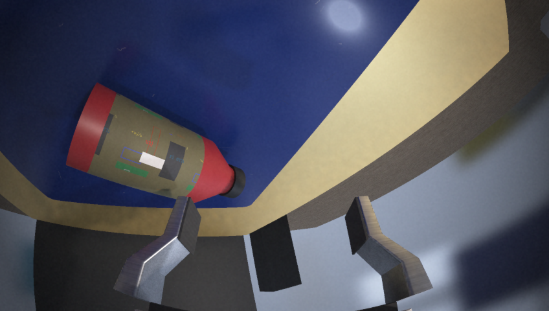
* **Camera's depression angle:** 29°
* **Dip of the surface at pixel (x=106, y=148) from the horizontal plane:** 43°
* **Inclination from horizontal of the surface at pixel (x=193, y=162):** 65°
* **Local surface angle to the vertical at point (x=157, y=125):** 7°
